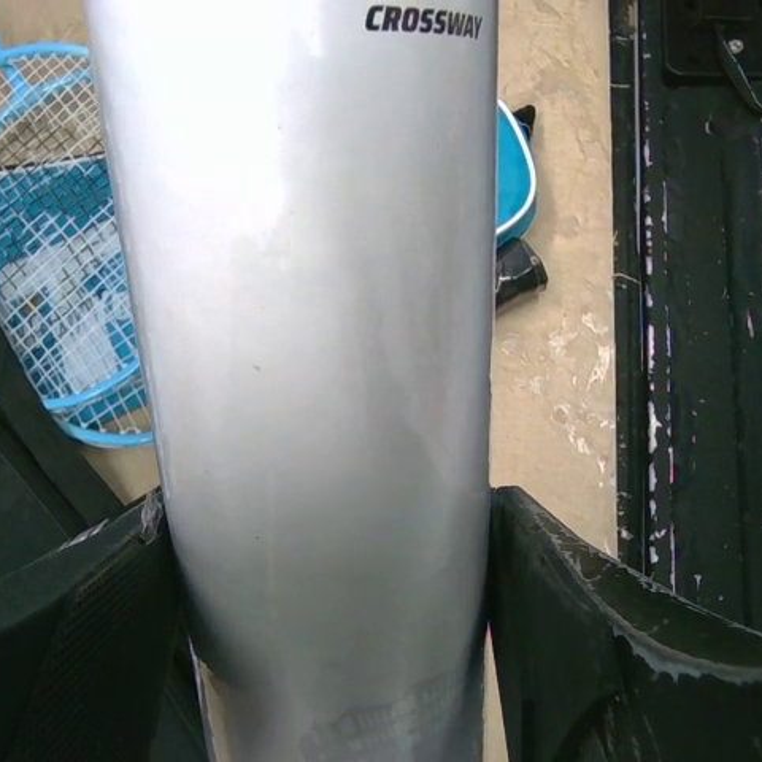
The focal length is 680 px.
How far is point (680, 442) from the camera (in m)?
0.321
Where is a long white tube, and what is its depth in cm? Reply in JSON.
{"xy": [302, 110], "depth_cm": 8.1}
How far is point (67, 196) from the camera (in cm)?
38.7
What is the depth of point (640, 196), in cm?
36.6
